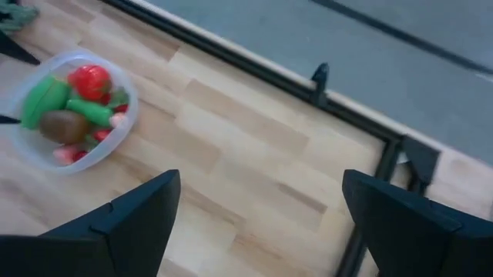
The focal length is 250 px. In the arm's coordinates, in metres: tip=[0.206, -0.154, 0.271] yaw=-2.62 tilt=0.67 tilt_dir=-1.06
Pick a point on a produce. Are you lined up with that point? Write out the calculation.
Produce: pixel (47, 97)
Spot straight below the gripper: (250, 207)
Gap right in the image ≈ -0.299 m
Gap up in the image ≈ 0.151 m
Image right, in the arm's axes = (cos(yaw), sin(yaw)) = (cos(-2.62), sin(-2.62)) = (-0.867, -0.498)
Image up, in the arm's axes = (-sin(yaw), cos(yaw)) = (0.498, -0.867)
Move = gap right × image right + gap up × image up = -0.299 × (-0.867, -0.498) + 0.151 × (0.498, -0.867) = (0.334, 0.018) m
Target = tip + move = (0.206, -0.154) + (0.334, 0.018) = (0.540, -0.136) m
Distance to move = √(0.334² + 0.018²) = 0.334 m
Lined up (within 0.02 m)? 0.334 ≥ 0.02, so no
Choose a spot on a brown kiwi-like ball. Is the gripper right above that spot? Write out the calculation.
Brown kiwi-like ball: pixel (64, 124)
Spot straight below the gripper: (250, 207)
Gap right in the image ≈ -0.266 m
Gap up in the image ≈ 0.110 m
Image right, in the arm's axes = (cos(yaw), sin(yaw)) = (cos(-2.62), sin(-2.62)) = (-0.867, -0.498)
Image up, in the arm's axes = (-sin(yaw), cos(yaw)) = (0.498, -0.867)
Move = gap right × image right + gap up × image up = -0.266 × (-0.867, -0.498) + 0.110 × (0.498, -0.867) = (0.285, 0.037) m
Target = tip + move = (0.206, -0.154) + (0.285, 0.037) = (0.491, -0.117) m
Distance to move = √(0.285² + 0.037²) = 0.287 m
Lined up (within 0.02 m)? 0.287 ≥ 0.02, so no
